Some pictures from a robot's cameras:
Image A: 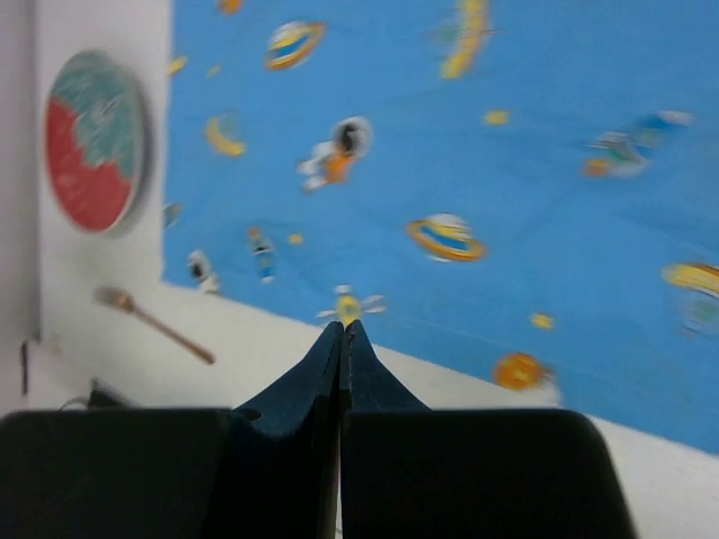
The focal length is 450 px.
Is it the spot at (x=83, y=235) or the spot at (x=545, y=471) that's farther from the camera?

spot at (x=83, y=235)

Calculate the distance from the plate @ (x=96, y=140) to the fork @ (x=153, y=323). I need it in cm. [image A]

23.2

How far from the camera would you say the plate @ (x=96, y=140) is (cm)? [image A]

53.0

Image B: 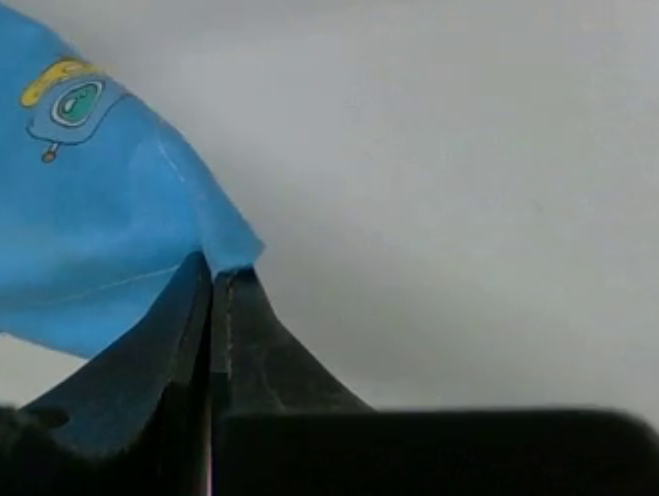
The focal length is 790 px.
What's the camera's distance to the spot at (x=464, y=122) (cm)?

39.9

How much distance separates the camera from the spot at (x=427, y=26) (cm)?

40.3

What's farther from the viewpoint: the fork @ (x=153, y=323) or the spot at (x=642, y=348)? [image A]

fork @ (x=153, y=323)

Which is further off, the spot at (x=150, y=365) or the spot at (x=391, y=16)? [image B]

spot at (x=391, y=16)

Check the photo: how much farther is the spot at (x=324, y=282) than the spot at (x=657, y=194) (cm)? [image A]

13.5

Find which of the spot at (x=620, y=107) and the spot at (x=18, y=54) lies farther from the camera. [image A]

spot at (x=18, y=54)

